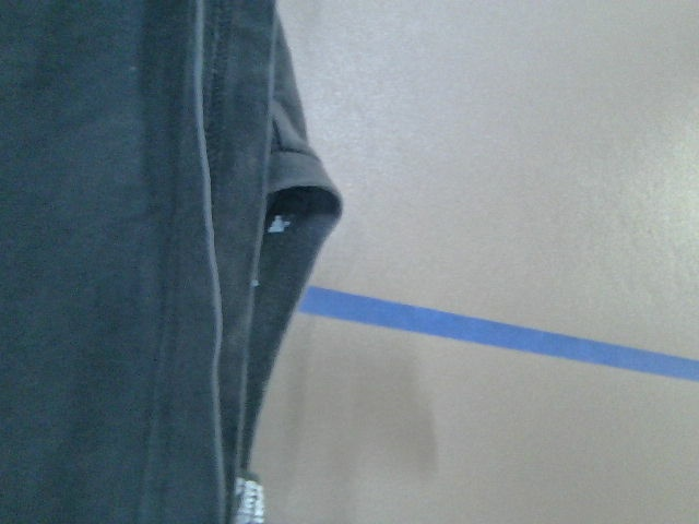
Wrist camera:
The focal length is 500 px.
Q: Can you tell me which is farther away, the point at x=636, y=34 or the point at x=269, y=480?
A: The point at x=636, y=34
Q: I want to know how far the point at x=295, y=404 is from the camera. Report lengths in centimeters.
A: About 16.8 cm
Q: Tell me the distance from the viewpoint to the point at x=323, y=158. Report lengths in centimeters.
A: About 19.0 cm
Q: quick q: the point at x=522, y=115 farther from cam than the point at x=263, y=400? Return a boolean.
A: True
